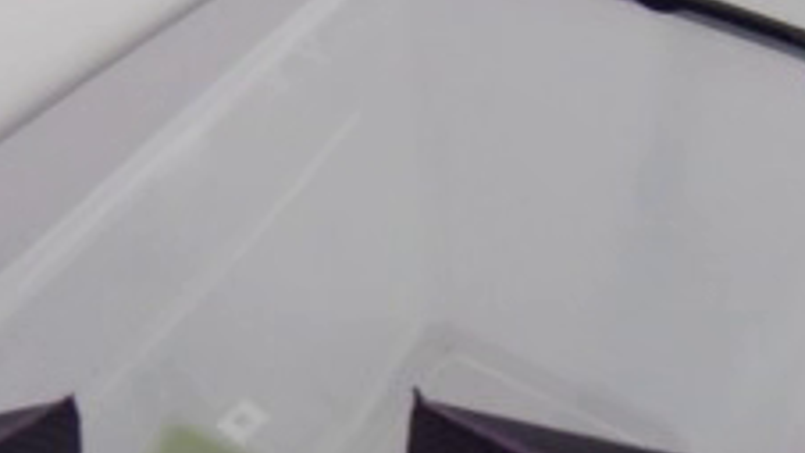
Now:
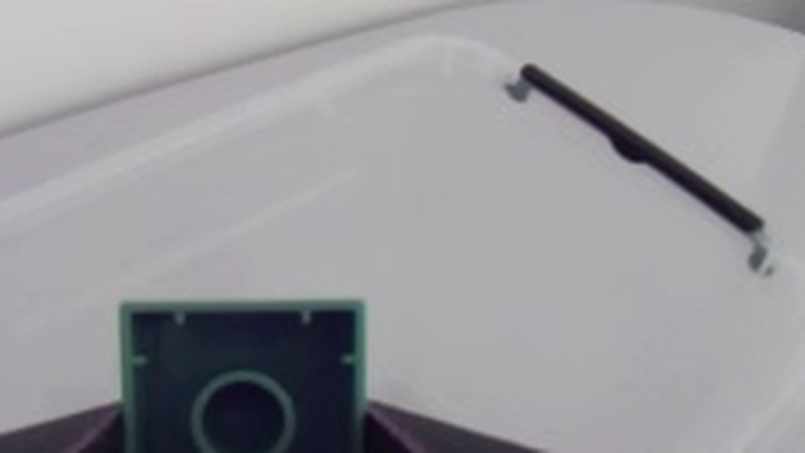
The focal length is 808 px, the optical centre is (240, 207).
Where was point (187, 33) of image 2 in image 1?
[68, 32]
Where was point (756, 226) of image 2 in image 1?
out of view
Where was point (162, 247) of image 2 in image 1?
[186, 270]
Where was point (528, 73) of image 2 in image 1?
out of view
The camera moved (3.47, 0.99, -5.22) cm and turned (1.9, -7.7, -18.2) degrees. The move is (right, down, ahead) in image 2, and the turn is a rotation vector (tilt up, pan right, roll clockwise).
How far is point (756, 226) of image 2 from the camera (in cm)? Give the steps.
Same point in image 1: out of view, so can't triangulate
Depth ≈ 21.7 cm
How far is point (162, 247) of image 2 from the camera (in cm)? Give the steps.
Same point in image 1: (186, 270)
Lens distortion: small
With the camera's turn undone = (186, 270) rotated by (-1.9, 7.7, 18.2) degrees = (272, 294)
Disparity in x = 272 − 162 = 110 px
Pixels from centre = 272 − 240 = 32 px
Depth = (focal length × move right − pixels from centre × move ahead) / disparity = (808 × 3.47 − 32 × (-5.22)) / 110 = (2803.76 − (-167.04)) / 110 = 2970.8 / 110 = 27.0 cm
